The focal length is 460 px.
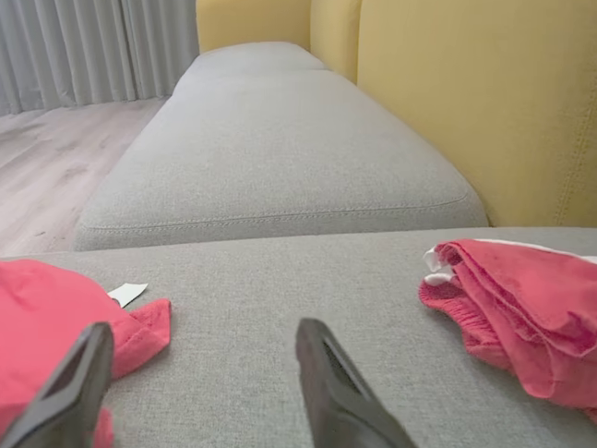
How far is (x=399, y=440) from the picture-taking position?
0.237 feet

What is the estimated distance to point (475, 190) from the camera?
695 millimetres

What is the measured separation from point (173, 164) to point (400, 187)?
12.64 inches

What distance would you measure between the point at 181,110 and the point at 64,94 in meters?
3.01

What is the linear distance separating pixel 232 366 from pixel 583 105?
18.17 inches

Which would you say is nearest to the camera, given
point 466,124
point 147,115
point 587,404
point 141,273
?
point 587,404

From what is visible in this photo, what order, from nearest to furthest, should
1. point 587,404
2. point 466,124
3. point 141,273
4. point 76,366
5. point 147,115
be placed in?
point 76,366 < point 587,404 < point 141,273 < point 466,124 < point 147,115

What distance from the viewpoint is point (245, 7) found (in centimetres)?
260.8

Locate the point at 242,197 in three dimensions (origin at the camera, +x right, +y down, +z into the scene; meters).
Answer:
(-0.073, -0.035, 0.598)

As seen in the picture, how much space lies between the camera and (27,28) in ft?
10.79

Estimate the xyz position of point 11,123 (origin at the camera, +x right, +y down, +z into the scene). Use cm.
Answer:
(-205.9, -76.1, 307.5)

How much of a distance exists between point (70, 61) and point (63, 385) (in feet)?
12.98

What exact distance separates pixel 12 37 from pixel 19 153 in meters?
1.61

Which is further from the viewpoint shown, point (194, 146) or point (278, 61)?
point (278, 61)

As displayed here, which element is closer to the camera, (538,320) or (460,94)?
(538,320)

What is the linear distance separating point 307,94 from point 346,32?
627 millimetres

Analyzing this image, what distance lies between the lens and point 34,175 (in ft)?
6.28

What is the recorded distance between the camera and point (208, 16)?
2.63 m

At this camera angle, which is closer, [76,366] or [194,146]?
[76,366]

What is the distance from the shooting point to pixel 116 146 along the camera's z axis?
2.28 meters

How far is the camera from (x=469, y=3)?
0.75m

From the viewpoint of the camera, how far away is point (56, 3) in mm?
3257

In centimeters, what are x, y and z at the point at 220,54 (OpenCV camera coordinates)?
(-36.8, -77.8, 220.0)
